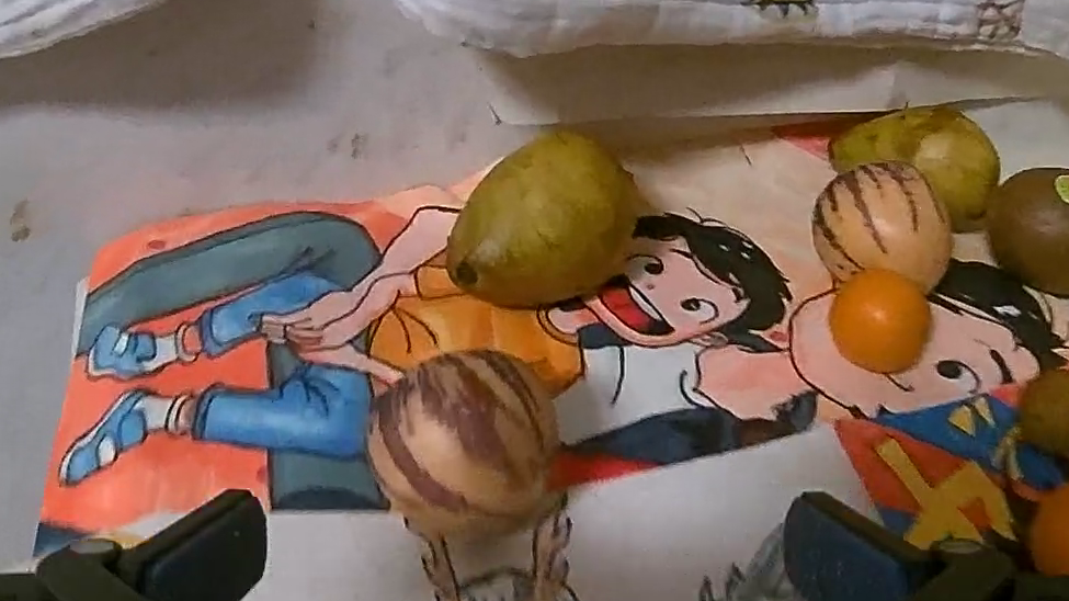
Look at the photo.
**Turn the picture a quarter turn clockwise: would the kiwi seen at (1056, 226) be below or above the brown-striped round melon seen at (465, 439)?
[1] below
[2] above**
1

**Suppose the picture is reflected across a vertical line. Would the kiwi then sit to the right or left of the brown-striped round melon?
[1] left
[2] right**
1

